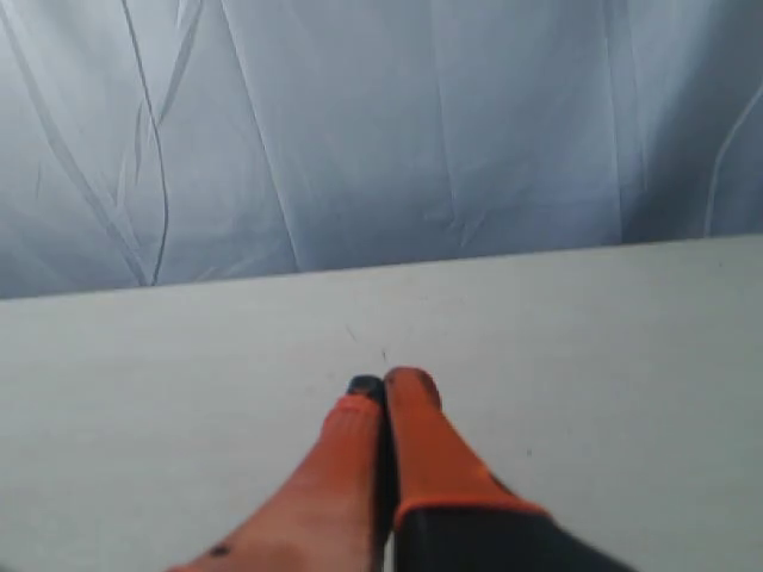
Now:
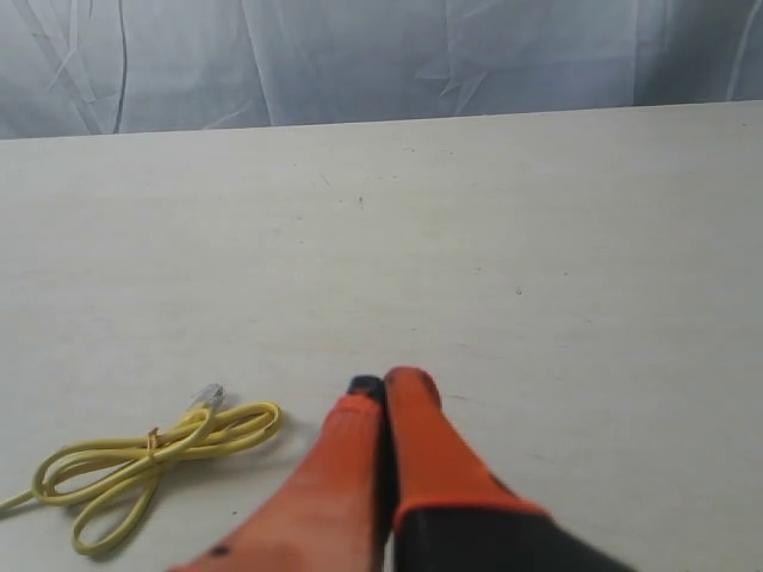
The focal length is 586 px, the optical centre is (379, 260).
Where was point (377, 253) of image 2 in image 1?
hidden
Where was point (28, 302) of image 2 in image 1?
[98, 472]
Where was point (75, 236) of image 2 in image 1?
[133, 399]
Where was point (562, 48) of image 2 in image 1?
[552, 192]
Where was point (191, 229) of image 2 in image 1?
[234, 387]
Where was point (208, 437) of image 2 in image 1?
out of view
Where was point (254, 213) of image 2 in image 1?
[289, 368]
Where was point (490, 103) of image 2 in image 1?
[492, 237]
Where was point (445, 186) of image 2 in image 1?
[456, 332]
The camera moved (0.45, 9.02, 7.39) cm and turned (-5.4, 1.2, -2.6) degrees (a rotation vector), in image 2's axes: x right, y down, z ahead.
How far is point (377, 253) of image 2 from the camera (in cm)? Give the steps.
In image 1: hidden, so can't triangulate
Estimated depth: about 46.9 cm
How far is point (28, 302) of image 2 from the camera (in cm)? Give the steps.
In image 1: (98, 472)
Lens distortion: small
Corrected for the turn = (98, 472) rotated by (5.4, -1.2, 2.6) degrees = (83, 400)
Shift in y = 400 - 302 = 98 px
Pixels from centre = 400 - 260 = 140 px
Depth = (focal length * move down - pixels from centre * move ahead) / shift = (586 * 9.02 - 140 * 7.39) / 98 = (5285.72 - 1034.6) / 98 = 4251.12 / 98 = 43.4 cm
